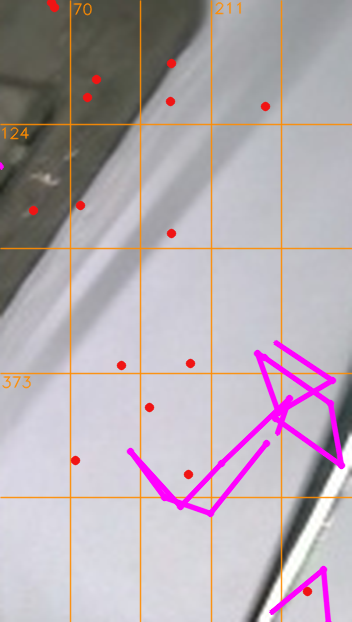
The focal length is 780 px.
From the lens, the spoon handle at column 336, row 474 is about 18.4 cm away.
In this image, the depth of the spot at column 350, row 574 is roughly 18.5 cm.
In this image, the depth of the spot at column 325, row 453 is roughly 18.6 cm.
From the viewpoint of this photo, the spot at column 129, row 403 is 22.2 cm away.
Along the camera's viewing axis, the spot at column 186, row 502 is 21.3 cm out.
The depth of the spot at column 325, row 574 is 18.9 cm.
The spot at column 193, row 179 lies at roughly 20.4 cm from the camera.
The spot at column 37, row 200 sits 21.4 cm from the camera.
